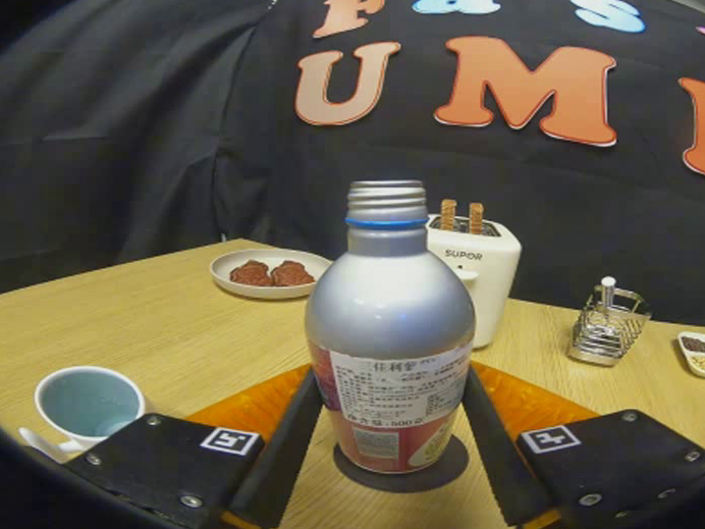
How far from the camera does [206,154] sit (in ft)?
2.71

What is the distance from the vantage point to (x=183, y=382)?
0.901 ft

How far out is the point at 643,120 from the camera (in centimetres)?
43.7

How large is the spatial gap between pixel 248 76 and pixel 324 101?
0.29 metres

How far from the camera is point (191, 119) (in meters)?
0.76

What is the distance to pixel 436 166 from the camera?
2.353ft

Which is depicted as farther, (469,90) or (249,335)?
(469,90)

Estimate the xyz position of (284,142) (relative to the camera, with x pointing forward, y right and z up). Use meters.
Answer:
(0.914, -0.207, 0.411)

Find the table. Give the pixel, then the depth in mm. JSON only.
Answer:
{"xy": [150, 323], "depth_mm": 363}

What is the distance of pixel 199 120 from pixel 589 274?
108.8cm

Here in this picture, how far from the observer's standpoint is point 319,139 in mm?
853

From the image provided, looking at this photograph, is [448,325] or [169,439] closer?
[169,439]

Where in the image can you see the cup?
(89, 405)

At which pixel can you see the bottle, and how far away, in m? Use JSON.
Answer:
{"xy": [389, 333], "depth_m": 0.103}

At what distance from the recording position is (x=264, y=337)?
384 mm

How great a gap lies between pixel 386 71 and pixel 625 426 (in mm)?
888

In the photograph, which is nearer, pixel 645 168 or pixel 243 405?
pixel 243 405

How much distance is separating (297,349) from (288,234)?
63.6 centimetres

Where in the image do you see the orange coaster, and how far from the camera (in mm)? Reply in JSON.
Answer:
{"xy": [537, 405], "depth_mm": 98}

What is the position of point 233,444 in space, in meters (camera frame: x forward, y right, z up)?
(0.077, -0.035, -0.058)

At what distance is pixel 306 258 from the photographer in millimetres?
658
